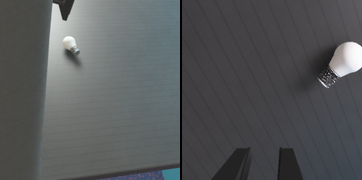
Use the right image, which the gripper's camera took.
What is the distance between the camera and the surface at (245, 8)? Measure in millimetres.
Looks like 206 millimetres.
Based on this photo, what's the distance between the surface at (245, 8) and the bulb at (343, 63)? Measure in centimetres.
About 10.4 centimetres, straight-line.
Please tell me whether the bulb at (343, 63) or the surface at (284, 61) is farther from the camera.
The surface at (284, 61) sits farther back.
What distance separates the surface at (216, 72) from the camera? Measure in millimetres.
I'd say 231 millimetres.
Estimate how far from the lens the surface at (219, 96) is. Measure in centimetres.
Its depth is about 24.1 centimetres.
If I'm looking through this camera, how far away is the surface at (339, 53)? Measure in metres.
I'd say 0.194 metres.
